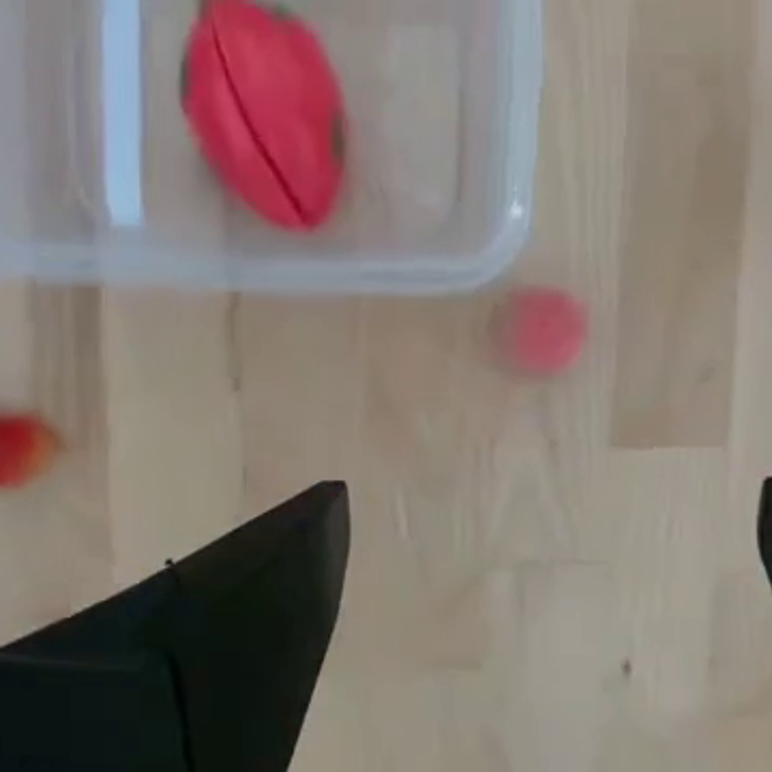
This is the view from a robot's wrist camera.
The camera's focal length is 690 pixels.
**Scanning upward from the bottom edge of the image, which of the round pinkish-red fruit at pixel x=541, y=331 or the red fruit at pixel x=260, y=86 do you hit last?
[a] the red fruit
[b] the round pinkish-red fruit**
a

**If x-coordinates increased from the right edge toward the left edge, would the strawberry at pixel x=7, y=442 have a lower x-coordinate than the red fruit at pixel x=260, y=86?
[a] no
[b] yes**
a

**If the strawberry at pixel x=7, y=442 and the red fruit at pixel x=260, y=86 traded places, would the strawberry at pixel x=7, y=442 then be on the left or right of the red fruit at pixel x=260, y=86 in the photo?
[a] right
[b] left**
a

**For the round pinkish-red fruit at pixel x=541, y=331 to be deleted by the crop, which half of the frame should be trimmed off, left or right?
[a] right
[b] left**
a

**When the round pinkish-red fruit at pixel x=541, y=331 is dragged toward the photo's centre, which side of it trails, right or left?
[a] right
[b] left**
a

